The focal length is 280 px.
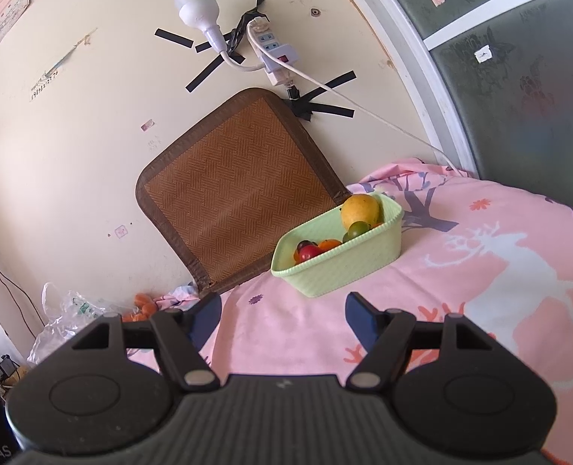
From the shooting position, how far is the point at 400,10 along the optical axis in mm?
381

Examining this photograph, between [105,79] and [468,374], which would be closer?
[468,374]

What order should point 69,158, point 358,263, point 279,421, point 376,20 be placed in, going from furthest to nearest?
point 69,158
point 376,20
point 358,263
point 279,421

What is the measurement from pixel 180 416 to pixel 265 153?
55.1cm

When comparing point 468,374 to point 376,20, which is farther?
point 376,20

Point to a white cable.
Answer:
(294, 69)

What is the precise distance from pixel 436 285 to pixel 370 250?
8.8cm

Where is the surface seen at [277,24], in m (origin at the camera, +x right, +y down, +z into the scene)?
(-0.017, -0.461, 0.500)

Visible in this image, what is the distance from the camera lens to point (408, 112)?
0.567m

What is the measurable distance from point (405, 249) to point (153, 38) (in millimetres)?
675

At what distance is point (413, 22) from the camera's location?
389mm

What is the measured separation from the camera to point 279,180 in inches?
22.41

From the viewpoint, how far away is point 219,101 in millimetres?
543

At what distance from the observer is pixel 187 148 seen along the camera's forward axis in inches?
21.62

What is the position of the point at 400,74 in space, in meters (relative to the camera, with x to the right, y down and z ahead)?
(0.263, -0.361, 0.531)

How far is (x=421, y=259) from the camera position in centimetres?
28.8

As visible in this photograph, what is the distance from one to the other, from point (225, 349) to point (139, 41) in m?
0.678

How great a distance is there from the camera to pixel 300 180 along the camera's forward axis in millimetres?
569
